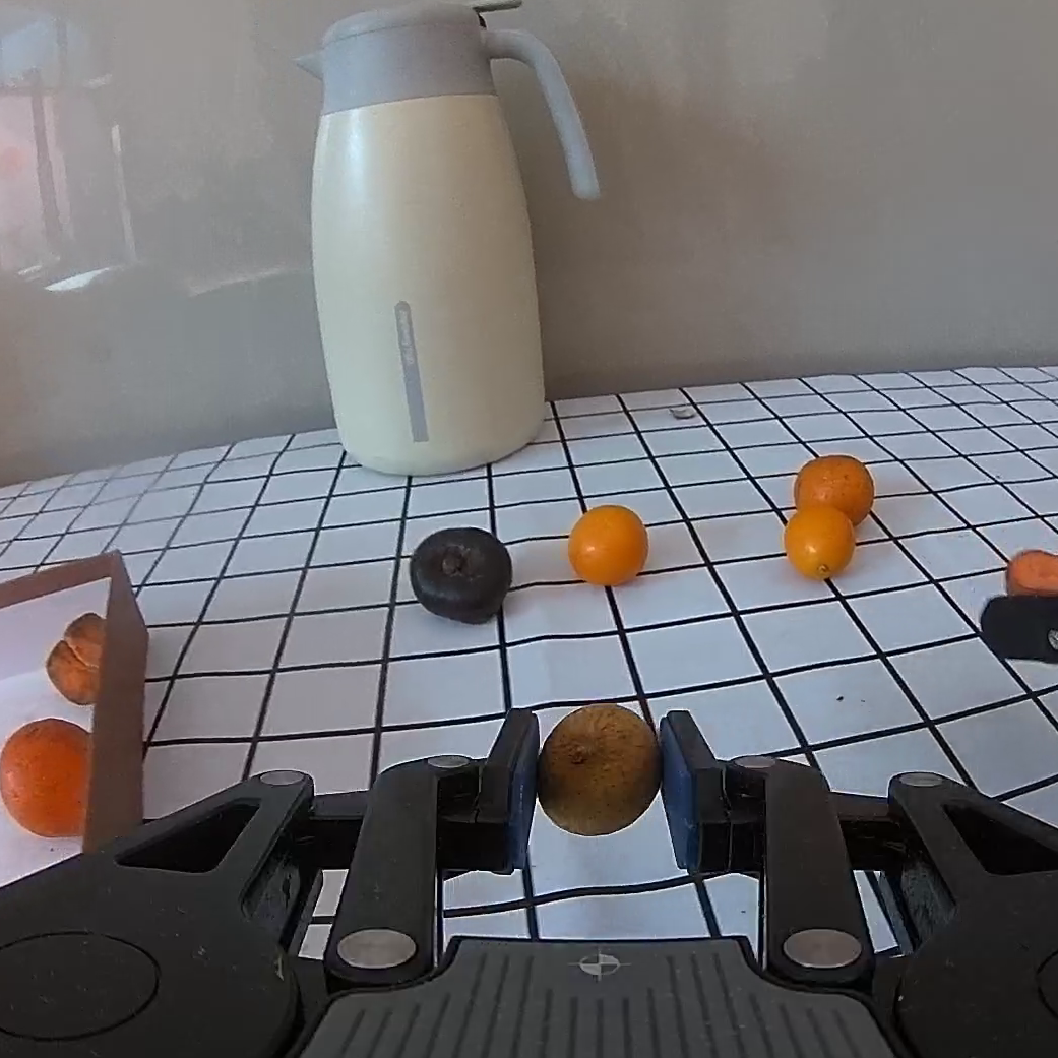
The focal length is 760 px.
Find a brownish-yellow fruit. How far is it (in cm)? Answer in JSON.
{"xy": [598, 766], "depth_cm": 13.1}
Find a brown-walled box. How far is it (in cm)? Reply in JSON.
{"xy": [118, 687], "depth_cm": 23.0}
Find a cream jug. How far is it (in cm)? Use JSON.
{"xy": [423, 252], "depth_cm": 37.3}
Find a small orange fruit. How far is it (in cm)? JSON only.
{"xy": [609, 546], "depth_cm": 31.5}
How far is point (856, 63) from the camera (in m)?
0.466
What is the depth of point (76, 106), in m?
0.390
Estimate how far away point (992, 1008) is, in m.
0.048
